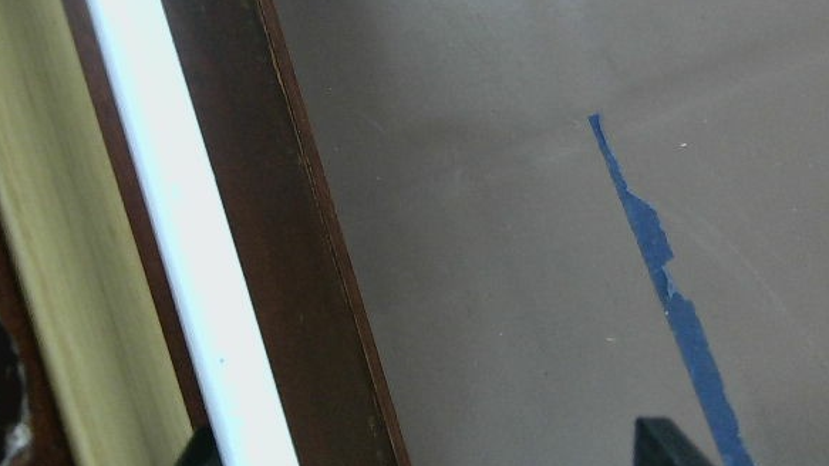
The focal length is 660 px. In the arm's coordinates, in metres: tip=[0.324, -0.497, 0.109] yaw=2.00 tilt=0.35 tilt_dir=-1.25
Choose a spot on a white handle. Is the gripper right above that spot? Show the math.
White handle: at (162, 172)
Where the gripper would land: (505, 321)
Error right in the picture ≈ -0.028 m
Error up in the picture ≈ 0.067 m
Picture right, in the arm's axes = (cos(yaw), sin(yaw)) = (cos(2.00), sin(2.00)) = (-0.416, 0.909)
Picture up, in the arm's axes = (-sin(yaw), cos(yaw)) = (-0.909, -0.416)
Move = error right × picture right + error up × picture up = -0.028 × (-0.416, 0.909) + 0.067 × (-0.909, -0.416) = (-0.049, -0.053) m
Goal = tip + move = (0.324, -0.497) + (-0.049, -0.053) = (0.275, -0.550) m
Length of the move = √((-0.049)² + (-0.053)²) = 0.072 m
Lined up (within 0.02 m)? 0.072 ≥ 0.02, so no
